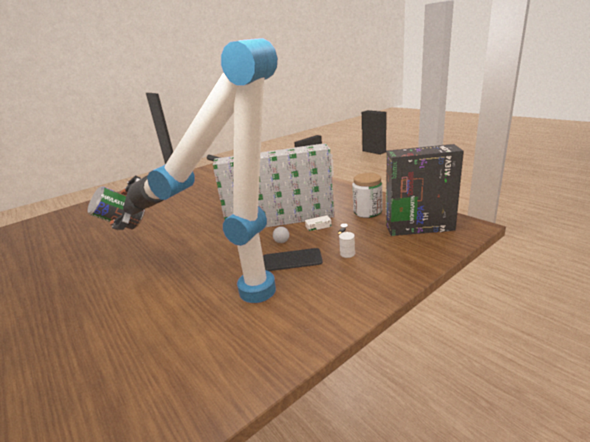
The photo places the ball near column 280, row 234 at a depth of 94.1 cm.
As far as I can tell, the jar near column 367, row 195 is 100.6 cm from the camera.
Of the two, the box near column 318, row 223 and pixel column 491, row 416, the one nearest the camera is the box near column 318, row 223.
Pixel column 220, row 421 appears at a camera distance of 52.4 cm.
